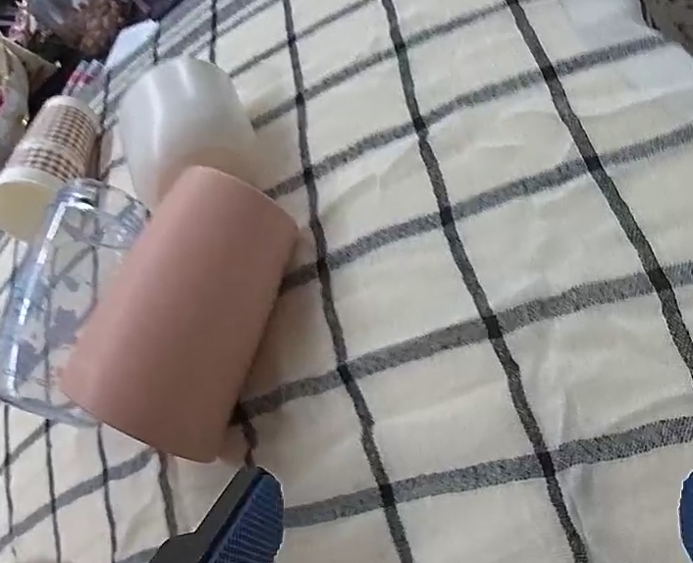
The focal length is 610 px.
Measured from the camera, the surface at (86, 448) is 31.4 centimetres away.
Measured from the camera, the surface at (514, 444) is 18.5 centimetres away.
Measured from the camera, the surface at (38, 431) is 35.0 centimetres away.
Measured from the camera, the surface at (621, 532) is 15.5 centimetres away.
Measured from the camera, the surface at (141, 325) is 21.7 centimetres away.
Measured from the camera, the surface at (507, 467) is 18.3 centimetres away.
